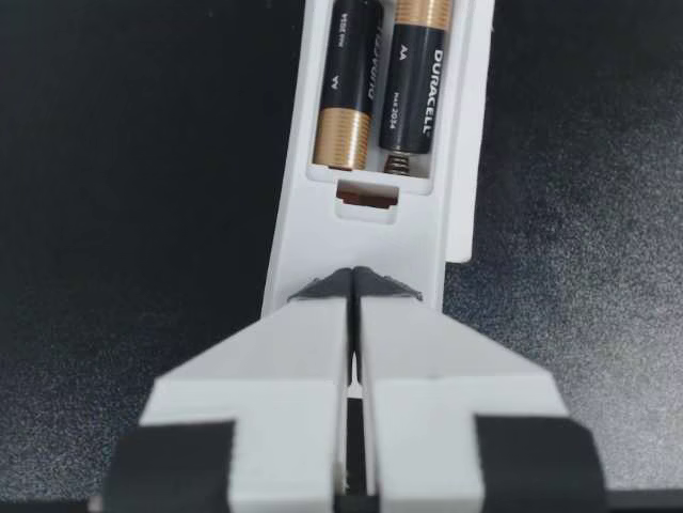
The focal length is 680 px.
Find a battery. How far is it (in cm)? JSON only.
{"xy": [354, 45], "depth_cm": 16.5}
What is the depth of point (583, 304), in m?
0.195
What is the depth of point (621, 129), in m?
0.200
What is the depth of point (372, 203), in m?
0.171
